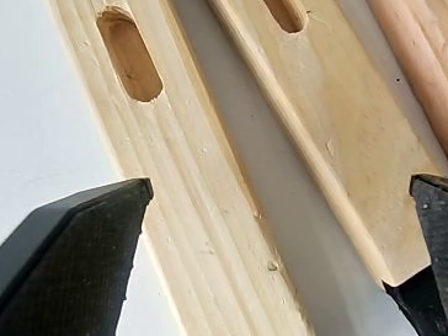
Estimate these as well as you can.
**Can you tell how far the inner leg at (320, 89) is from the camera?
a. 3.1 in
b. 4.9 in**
b.

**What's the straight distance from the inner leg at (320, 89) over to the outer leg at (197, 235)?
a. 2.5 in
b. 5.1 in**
a.

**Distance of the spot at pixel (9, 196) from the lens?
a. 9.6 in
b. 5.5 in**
b.

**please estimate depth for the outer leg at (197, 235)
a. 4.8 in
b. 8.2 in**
a.

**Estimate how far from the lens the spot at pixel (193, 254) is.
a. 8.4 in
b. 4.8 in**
b.

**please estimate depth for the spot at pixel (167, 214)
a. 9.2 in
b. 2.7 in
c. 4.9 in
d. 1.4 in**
c.

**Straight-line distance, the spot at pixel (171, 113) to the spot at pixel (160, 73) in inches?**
0.6 in

